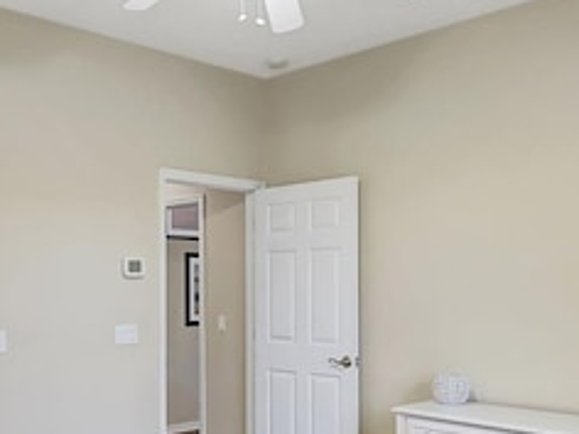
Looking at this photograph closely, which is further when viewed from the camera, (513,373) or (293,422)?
(293,422)

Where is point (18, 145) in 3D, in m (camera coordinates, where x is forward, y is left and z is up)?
(3.92, 1.42, 0.37)

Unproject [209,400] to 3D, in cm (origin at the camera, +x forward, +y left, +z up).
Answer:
(554, 60, -136)

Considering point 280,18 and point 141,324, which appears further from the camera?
point 141,324

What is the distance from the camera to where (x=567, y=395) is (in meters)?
3.84

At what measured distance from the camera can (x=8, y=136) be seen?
3.88 m

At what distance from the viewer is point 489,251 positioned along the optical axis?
418cm

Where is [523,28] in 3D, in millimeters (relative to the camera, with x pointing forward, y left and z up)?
(4158, -1146, 926)

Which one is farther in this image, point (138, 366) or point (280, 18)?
point (138, 366)

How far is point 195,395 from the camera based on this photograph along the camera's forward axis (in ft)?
24.0

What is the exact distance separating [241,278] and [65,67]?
74.6 inches

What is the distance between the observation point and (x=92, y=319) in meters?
4.18

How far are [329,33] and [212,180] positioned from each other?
1.15m

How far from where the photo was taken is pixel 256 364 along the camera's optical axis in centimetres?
506

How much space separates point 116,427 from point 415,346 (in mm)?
1766

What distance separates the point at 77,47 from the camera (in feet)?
13.9

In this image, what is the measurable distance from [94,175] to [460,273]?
6.82ft

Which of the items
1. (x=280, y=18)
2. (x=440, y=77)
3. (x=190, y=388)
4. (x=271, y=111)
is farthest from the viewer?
(x=190, y=388)

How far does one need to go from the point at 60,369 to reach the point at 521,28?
117 inches

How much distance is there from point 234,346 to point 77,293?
1.54 meters

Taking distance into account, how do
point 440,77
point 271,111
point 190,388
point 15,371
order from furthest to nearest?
1. point 190,388
2. point 271,111
3. point 440,77
4. point 15,371

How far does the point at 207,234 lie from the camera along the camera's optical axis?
561cm

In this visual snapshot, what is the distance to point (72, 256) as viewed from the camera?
13.5 ft
